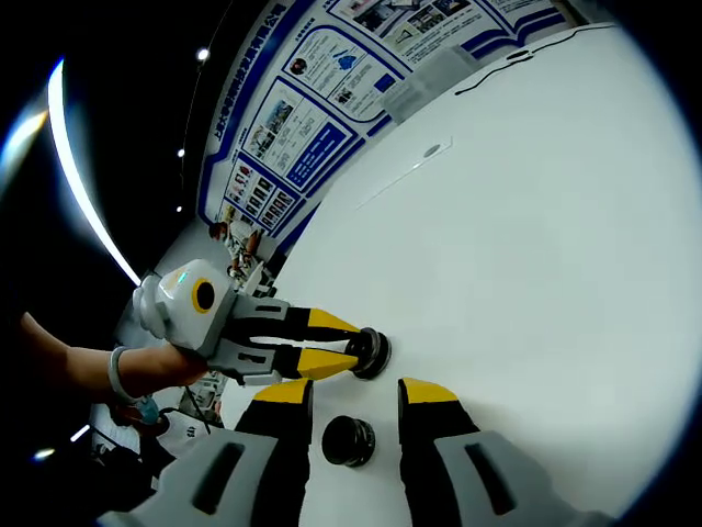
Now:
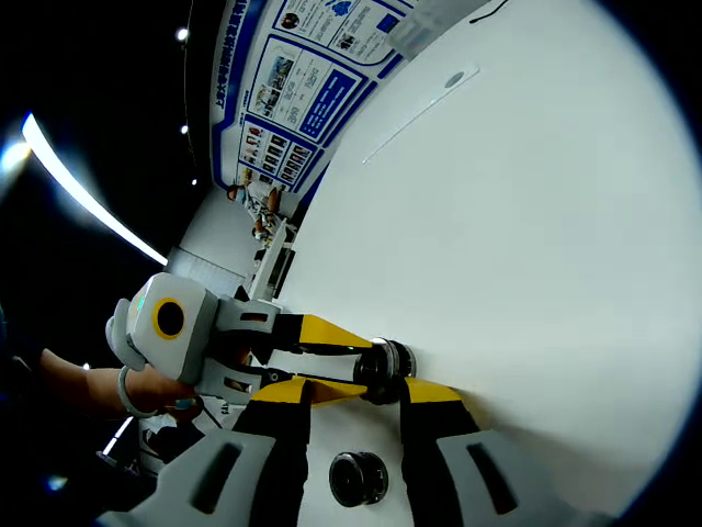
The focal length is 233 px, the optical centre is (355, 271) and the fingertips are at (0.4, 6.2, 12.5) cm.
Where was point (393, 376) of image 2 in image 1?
[376, 356]
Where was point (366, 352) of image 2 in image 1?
[356, 337]
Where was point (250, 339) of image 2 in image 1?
[263, 326]
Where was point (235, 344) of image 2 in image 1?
[249, 329]
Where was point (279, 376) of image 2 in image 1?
[291, 350]
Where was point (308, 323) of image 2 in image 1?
[315, 314]
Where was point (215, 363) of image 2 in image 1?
[229, 343]
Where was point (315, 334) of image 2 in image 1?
[320, 321]
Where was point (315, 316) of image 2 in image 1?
[319, 309]
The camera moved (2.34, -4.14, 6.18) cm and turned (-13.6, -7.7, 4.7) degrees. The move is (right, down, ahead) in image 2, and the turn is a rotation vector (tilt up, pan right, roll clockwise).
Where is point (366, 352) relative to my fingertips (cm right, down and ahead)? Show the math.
Match in image 1: (356, 337)
Lens distortion: small
Corrected for the turn = (356, 337) rotated by (13.6, 7.7, -4.7) degrees = (390, 279)
Disparity in y = 279 − 352 = -73 px
Pixels from centre = 279 − 271 = 8 px
Depth = (focal length × move down − pixels from centre × move ahead) ÷ disparity = (233 × (-4.14) − 8 × 6.18) ÷ (-73) = (-964.62 − 49.44) ÷ (-73) = -1014.06 ÷ (-73) = 13.9 cm
Right of the camera ≈ 0.7 cm
Down from the camera ≈ 5.0 cm
From the fingertips = (right, down, depth) − fingertips = (0.7, 5.0, 13.9) − (0.4, 6.2, 12.5) = (0.3, -1.2, 1.4) cm
Between the fingers? maybe
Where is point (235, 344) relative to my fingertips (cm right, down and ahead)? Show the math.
Match in image 1: (249, 329)
Lens distortion: noticeable, but triangulation still works here
Corrected for the turn = (249, 329) rotated by (13.6, 7.7, -4.7) degrees = (290, 278)
Disparity in y = 278 − 344 = -66 px
Pixels from centre = 278 − 271 = 7 px
Depth = (focal length × move down − pixels from centre × move ahead) ÷ disparity = (233 × (-4.14) − 7 × 6.18) ÷ (-66) = (-964.62 − 43.26) ÷ (-66) = -1007.88 ÷ (-66) = 15.3 cm
Right of the camera ≈ -9.1 cm
Down from the camera ≈ 5.5 cm
From the fingertips = (right, down, depth) − fingertips = (-9.1, 5.5, 15.3) − (0.4, 6.2, 12.5) = (-9.5, -0.7, 2.8) cm
Between the fingers? no
